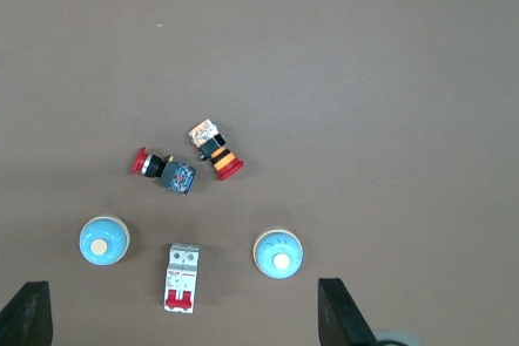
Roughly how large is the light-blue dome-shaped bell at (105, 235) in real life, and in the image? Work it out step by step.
True size ~ 6.1 cm
Endpoints: (105, 215), (105, 264)
Size in pixels = 264 - 215 = 49 px
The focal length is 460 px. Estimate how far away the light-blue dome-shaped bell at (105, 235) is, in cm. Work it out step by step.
Distance = focal length * true size / size in pixels = 460 * 6.1 / 49 = 57.3 cm
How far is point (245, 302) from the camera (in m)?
0.605
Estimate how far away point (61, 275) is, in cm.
60.4
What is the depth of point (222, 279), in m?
0.605
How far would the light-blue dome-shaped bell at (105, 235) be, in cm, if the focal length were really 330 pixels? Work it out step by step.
Distance = focal length * true size / size in pixels = 330 * 6.1 / 49 = 41.1 cm
